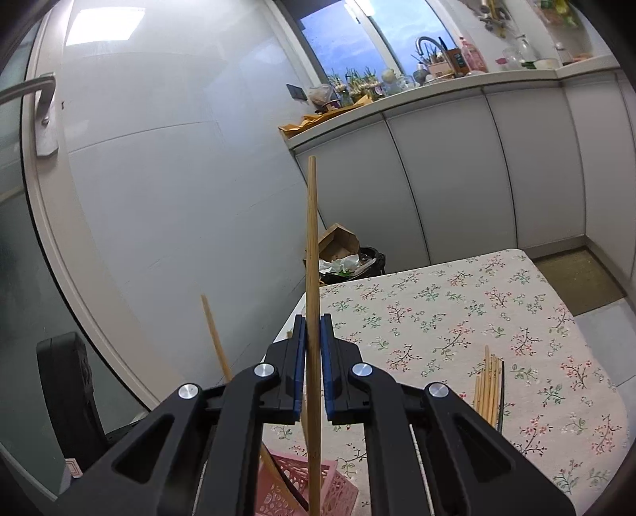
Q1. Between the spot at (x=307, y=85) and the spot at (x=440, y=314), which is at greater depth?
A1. spot at (x=307, y=85)

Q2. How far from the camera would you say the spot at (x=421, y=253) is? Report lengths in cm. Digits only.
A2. 93.4

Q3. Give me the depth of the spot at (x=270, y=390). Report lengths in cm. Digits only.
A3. 7.1

